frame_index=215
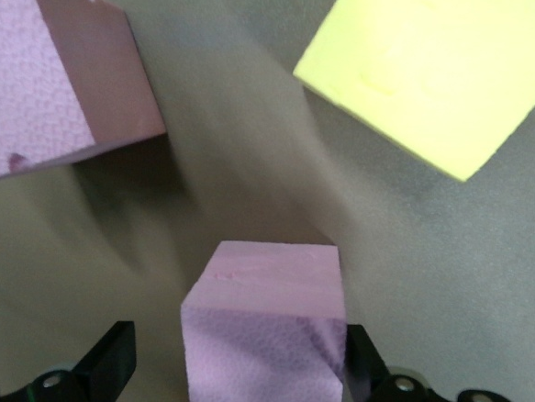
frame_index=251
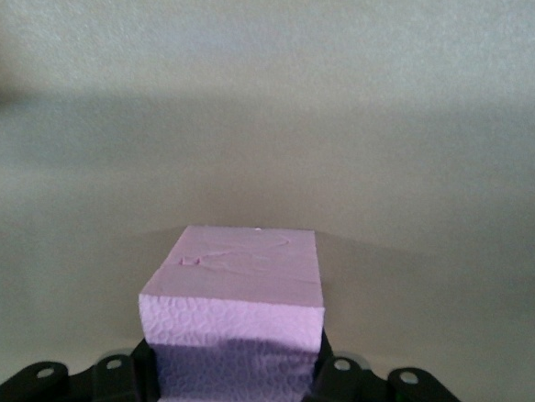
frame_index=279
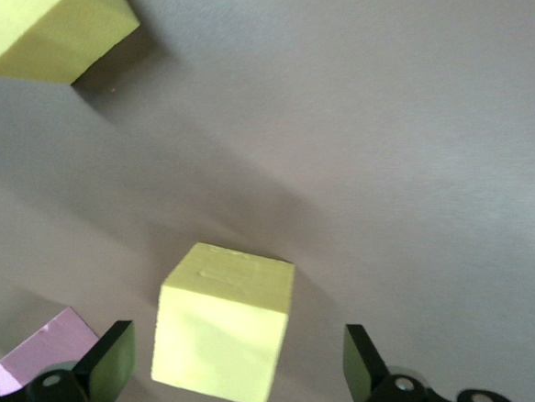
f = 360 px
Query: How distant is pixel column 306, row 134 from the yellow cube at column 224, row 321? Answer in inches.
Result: 4.4 inches
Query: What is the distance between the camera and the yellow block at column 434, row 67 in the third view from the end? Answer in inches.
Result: 3.9 inches
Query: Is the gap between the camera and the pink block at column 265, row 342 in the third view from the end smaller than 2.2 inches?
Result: nope
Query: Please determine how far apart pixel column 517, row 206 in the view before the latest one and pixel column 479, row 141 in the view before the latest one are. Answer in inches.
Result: 1.4 inches
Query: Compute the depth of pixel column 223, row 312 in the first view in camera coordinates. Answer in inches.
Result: 4.9 inches
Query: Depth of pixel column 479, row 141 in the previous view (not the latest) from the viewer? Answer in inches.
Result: 6.0 inches
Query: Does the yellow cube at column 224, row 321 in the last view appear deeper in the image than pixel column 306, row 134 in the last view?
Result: nope
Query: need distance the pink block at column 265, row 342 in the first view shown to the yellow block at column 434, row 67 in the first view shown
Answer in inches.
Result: 4.1 inches
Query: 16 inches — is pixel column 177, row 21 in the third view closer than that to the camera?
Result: yep
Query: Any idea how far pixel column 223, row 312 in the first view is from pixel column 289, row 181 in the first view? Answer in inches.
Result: 3.0 inches
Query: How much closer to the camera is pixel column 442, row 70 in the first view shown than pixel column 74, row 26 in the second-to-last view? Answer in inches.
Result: 1.8 inches
